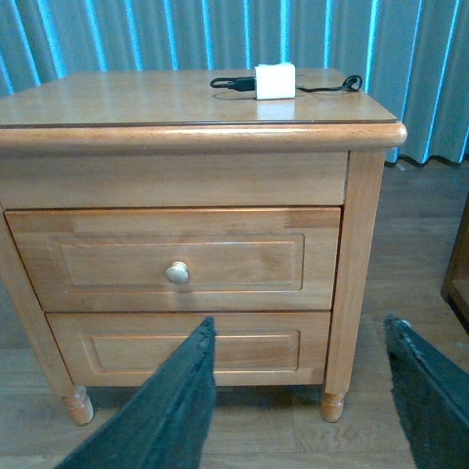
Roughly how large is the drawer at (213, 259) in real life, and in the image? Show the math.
Real span ≈ 37.0 cm
Edges: (24, 261), (336, 258)
Span in pixels = √((336 - 24)² + (261 - 258)²) = 312 px
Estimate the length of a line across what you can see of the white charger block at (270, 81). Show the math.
Real span ≈ 4.6 cm
Edges: (256, 82), (295, 80)
Span in pixels = √((295 - 256)² + (82 - 80)²) = 39 px
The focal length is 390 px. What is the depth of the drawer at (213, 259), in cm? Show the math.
Distance from the camera = focal length · real span / span in pixels = 390 · 37.0 / 312 = 46.2 cm
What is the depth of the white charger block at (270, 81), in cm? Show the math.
Distance from the camera = focal length · real span / span in pixels = 390 · 4.6 / 39 = 46.0 cm
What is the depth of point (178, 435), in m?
0.073
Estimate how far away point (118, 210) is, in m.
0.427
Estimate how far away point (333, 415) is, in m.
0.638
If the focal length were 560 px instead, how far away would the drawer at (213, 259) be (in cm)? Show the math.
Distance from the camera = focal length · real span / span in pixels = 560 · 37.0 / 312 = 66.4 cm
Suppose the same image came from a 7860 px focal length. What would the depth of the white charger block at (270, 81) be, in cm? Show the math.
Distance from the camera = focal length · real span / span in pixels = 7860 · 4.6 / 39 = 927.1 cm
